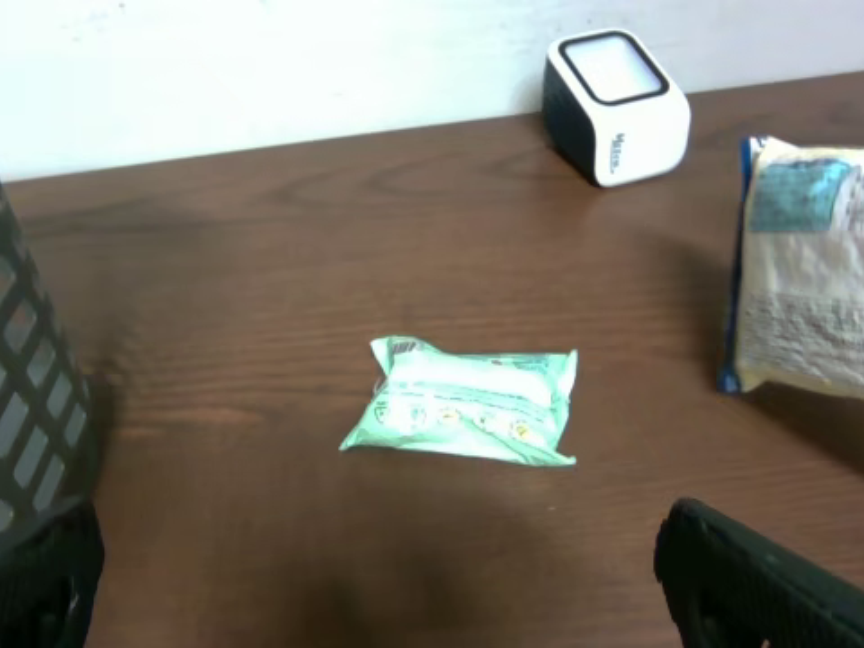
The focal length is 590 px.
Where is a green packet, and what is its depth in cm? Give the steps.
Location: (472, 405)
Edges: (376, 393), (568, 409)
Apparent size = √((568 - 376)² + (409 - 393)²) = 193 px
Real size ≈ 10.7 cm
Depth = focal length · real size / apparent size = 590 · 10.7 / 193 = 32.7 cm
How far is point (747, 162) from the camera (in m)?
0.282
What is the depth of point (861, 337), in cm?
25.1
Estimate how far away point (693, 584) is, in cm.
8.4
